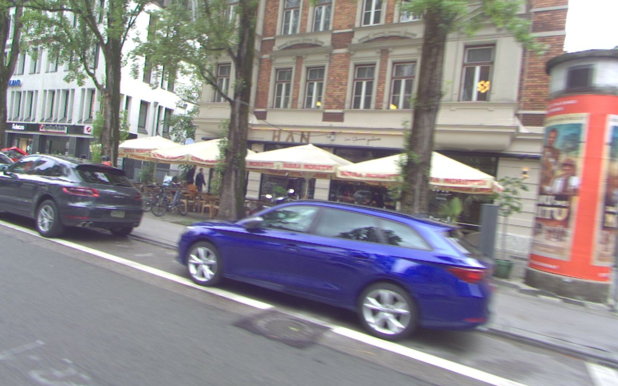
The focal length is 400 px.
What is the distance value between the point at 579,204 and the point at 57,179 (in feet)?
33.7

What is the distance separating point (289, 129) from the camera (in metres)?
19.6

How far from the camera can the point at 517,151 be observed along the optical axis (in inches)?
599

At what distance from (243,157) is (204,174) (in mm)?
10613

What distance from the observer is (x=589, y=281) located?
8074mm

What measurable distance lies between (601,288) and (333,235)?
6.25 m

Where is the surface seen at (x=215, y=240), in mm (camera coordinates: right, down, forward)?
(-1326, 658, 5620)

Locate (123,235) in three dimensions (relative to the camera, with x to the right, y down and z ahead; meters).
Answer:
(-4.23, 0.94, 8.89)

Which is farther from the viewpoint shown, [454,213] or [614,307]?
[454,213]

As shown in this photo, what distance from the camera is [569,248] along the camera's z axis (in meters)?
8.26

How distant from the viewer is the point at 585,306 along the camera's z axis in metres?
7.60

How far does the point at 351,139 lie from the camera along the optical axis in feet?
59.8

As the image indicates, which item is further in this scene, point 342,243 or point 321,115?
point 321,115

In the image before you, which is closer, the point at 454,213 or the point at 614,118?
the point at 614,118

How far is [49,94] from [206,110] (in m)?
18.1

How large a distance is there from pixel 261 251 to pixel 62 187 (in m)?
4.78

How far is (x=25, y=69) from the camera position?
31.9 metres

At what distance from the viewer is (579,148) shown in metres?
8.28

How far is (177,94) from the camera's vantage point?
33.1 m

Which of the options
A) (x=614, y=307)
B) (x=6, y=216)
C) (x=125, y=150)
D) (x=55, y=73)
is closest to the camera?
(x=614, y=307)

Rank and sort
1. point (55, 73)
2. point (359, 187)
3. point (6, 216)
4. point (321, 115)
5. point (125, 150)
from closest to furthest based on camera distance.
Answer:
point (6, 216) → point (125, 150) → point (321, 115) → point (359, 187) → point (55, 73)

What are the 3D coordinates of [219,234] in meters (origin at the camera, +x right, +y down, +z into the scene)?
(-1.29, 0.57, 5.64)

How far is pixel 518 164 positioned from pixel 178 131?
26.2 meters
